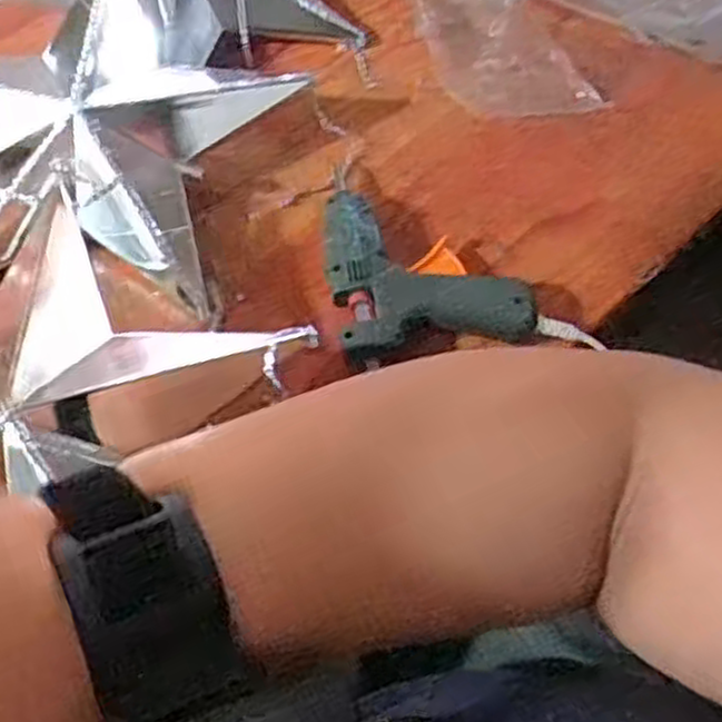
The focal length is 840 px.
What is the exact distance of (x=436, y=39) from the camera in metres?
0.576

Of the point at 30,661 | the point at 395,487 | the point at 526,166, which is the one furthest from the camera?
the point at 526,166

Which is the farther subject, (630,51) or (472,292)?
(630,51)

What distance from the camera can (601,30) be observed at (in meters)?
0.573

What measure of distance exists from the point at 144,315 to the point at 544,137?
28.3 cm

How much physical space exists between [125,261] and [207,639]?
0.329 metres

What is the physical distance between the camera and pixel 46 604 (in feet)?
0.650

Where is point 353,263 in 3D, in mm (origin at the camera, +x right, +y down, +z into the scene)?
(-5, -57, 489)

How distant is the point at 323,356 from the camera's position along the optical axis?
0.476m

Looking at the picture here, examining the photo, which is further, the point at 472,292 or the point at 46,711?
the point at 472,292

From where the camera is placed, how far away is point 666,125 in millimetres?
552

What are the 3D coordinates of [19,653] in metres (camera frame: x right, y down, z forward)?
(-0.080, 0.069, 0.197)

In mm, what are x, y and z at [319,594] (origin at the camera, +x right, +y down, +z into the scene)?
(-11, 63, 230)

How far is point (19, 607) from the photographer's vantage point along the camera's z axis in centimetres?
19.7

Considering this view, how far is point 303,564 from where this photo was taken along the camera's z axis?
0.757 feet

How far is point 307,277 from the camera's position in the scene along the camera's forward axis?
1.666 feet

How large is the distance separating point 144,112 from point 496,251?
22.8 cm

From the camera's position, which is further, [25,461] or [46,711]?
[25,461]

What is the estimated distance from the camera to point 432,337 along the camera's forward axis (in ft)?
1.601

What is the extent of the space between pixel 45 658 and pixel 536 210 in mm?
426

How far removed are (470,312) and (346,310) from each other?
7.2cm

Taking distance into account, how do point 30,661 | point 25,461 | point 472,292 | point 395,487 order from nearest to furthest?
point 30,661, point 395,487, point 25,461, point 472,292

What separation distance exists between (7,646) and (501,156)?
447 millimetres
